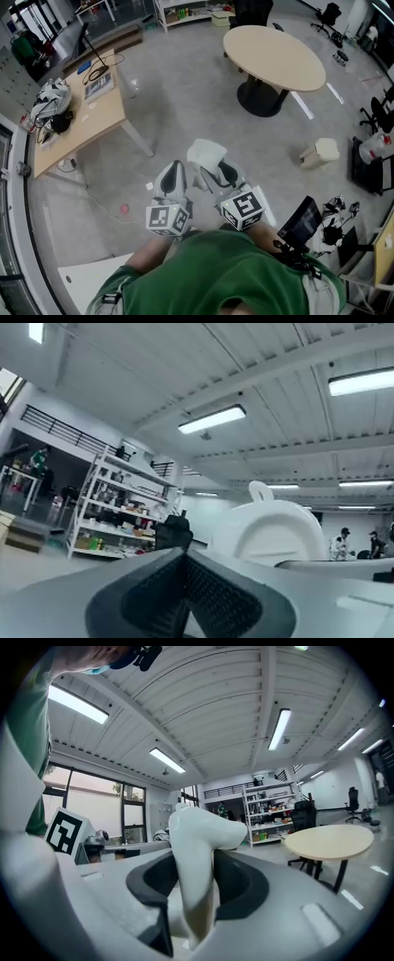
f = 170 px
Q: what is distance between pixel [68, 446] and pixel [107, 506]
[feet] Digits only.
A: 10.6
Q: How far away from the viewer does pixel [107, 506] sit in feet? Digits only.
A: 9.0
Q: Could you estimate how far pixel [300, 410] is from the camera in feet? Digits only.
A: 7.3
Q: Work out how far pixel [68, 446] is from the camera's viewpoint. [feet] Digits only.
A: 14.5
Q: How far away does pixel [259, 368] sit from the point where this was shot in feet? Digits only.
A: 5.4
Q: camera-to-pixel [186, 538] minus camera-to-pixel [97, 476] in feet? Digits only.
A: -1.2
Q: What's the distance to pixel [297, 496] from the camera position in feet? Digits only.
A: 18.6
